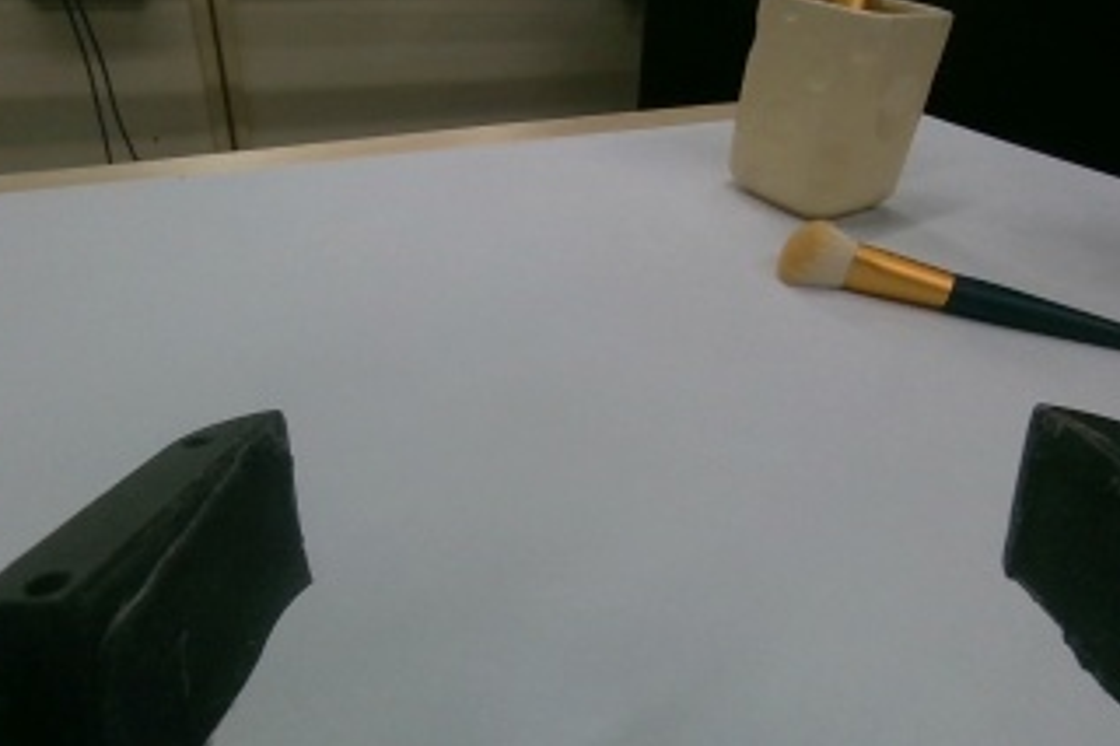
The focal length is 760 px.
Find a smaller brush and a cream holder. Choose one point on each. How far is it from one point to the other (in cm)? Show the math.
Smaller brush: pixel (831, 260), depth ≈ 35.0 cm
Cream holder: pixel (841, 64), depth ≈ 37.9 cm
Gap across the image ≈ 10.5 cm
Depth gap = 37.9 − 35.0 = 2.9 cm
Straight-line distance = √(gap across the image² + depth gap²) = √(10.5² + 2.9²) = 10.9 cm
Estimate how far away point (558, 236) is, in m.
0.379
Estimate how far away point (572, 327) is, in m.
0.308
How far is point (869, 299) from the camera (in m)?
0.356
